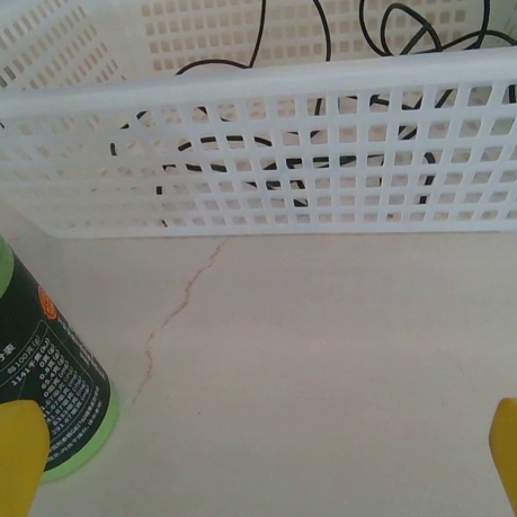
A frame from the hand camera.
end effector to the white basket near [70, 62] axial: 26.6 cm
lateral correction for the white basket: Left
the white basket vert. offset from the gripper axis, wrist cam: Up 6.2 cm
